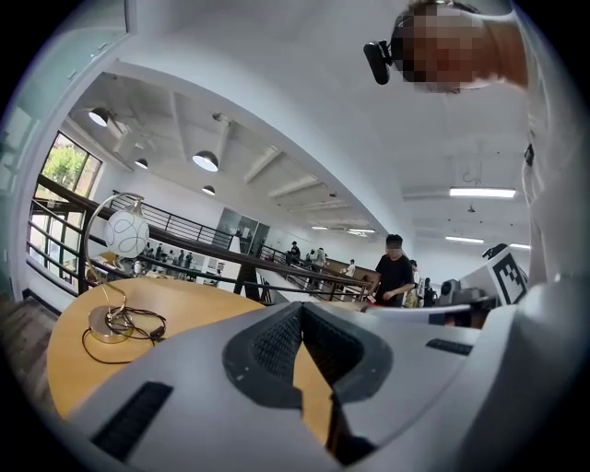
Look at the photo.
**Is the surface at (169, 221) more remote from the camera than the surface at (418, 199)? (Y/N)**
Y

**Give the depth of the dark railing near (230, 258) relative to the camera. Give it in m. Round it. Tell me briefly.**
It's 1.1 m away.

**Find the depth of the surface at (380, 154). Give it in m. Round it. Tell me briefly.**
The camera is 2.3 m from the surface at (380, 154).

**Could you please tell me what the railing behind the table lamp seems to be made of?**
The railing seems to be made of dark-painted metal.

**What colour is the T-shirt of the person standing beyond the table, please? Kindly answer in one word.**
Black

**Need to know if the surface at (344, 130) is further from the camera than the surface at (272, 278). (Y/N)**
N

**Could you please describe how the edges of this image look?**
The corners are black and the view is curved, as if taken through a fisheye lens.

